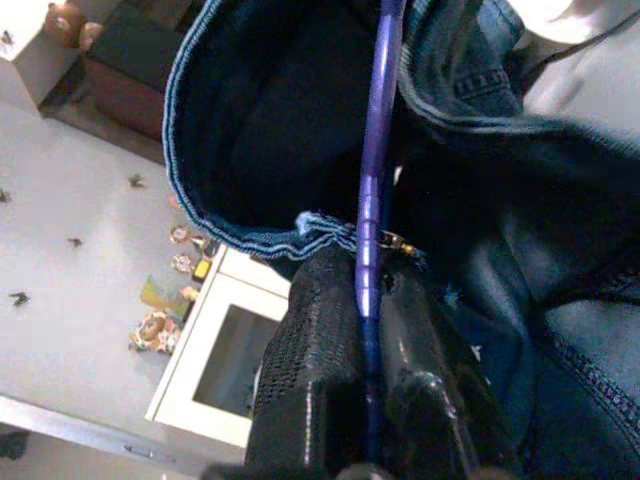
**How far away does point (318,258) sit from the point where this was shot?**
3.2 inches

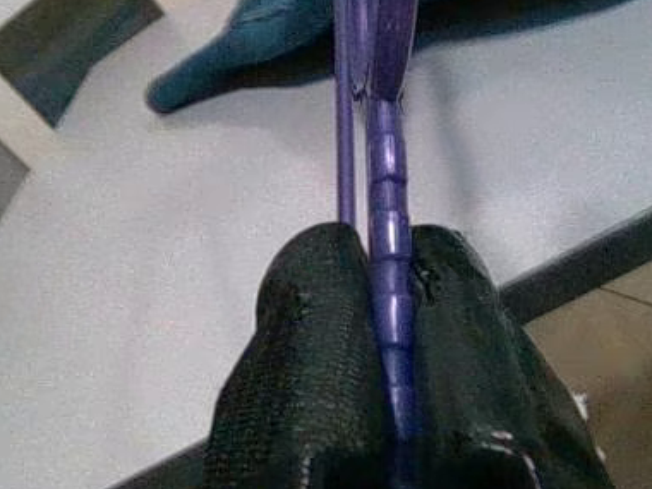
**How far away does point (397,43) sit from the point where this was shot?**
3.3 inches

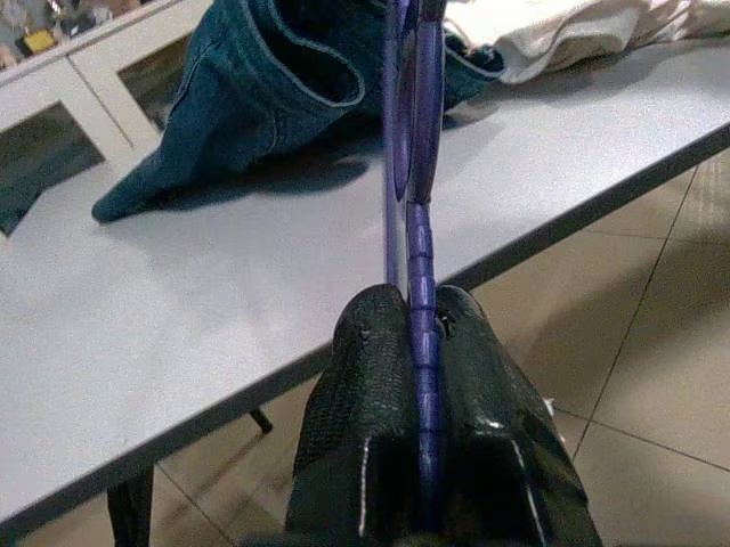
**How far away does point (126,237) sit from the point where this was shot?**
17.6 inches

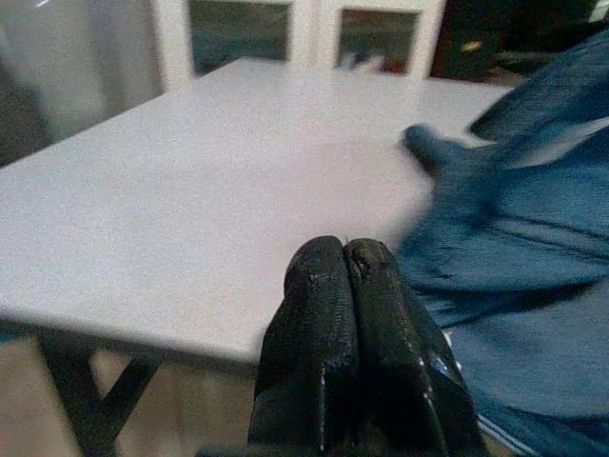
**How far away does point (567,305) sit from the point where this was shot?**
5.5 inches

